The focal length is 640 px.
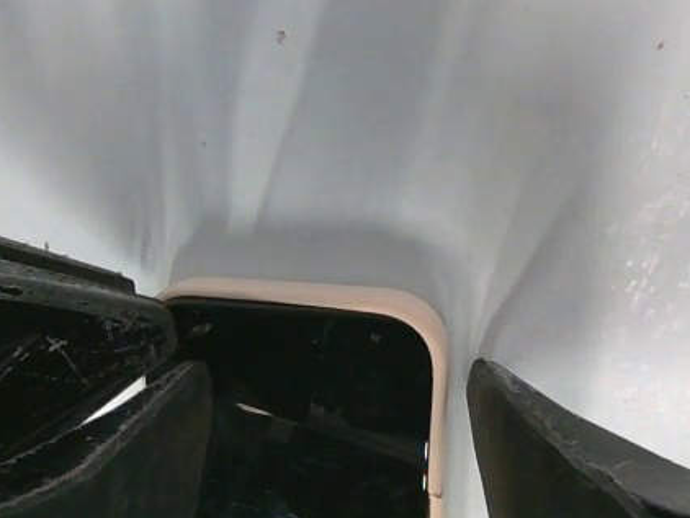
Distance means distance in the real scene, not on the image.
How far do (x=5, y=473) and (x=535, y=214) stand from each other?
0.11 meters

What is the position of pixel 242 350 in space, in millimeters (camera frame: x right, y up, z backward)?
(-26, -22, -157)

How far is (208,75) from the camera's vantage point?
0.15m

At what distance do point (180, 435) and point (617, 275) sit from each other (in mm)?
100

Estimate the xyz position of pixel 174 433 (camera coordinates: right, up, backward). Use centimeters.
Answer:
(-3.1, -3.2, -11.5)

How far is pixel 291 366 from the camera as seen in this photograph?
15.6 cm

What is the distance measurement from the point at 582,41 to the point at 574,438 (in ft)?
0.27

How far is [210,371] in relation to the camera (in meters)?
0.16

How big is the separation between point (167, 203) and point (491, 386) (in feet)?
0.30

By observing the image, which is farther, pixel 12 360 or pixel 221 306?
pixel 221 306

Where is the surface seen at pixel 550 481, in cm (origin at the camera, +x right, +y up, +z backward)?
(2.9, -3.1, -8.9)

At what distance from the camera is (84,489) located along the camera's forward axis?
7.6cm

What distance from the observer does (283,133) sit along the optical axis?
153 mm

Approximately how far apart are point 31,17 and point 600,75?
0.439 feet

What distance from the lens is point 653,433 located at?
151mm

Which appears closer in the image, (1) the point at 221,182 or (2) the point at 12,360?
(2) the point at 12,360

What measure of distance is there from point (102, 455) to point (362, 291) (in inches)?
3.15

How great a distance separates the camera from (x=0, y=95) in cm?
16.6

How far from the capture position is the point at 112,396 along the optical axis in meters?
0.14

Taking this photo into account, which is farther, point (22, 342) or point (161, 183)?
point (161, 183)

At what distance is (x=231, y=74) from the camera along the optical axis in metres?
0.15

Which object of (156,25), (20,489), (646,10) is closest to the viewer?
(20,489)

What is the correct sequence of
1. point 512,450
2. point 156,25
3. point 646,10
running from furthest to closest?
point 156,25 → point 646,10 → point 512,450
